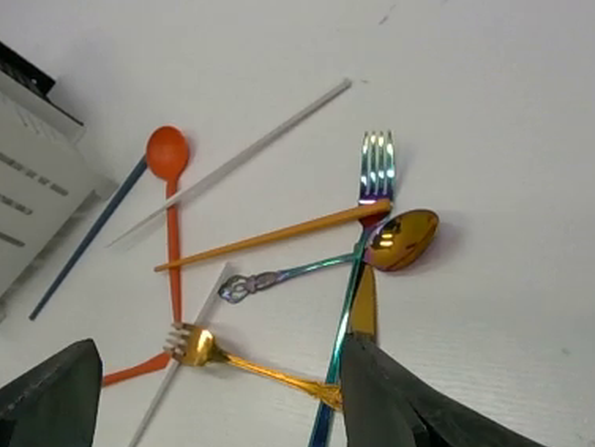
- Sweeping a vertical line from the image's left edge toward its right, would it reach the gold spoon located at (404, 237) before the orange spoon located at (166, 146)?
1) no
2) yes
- 1)
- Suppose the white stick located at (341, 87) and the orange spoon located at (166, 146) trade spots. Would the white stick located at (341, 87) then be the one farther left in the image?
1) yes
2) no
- 1)
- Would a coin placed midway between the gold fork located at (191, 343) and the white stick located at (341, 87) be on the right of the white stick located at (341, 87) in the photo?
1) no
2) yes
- 1)
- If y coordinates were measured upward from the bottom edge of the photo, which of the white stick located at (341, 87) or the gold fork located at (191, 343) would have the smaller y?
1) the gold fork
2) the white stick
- 1)
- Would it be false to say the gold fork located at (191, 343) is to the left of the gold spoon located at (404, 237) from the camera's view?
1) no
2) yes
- 1)
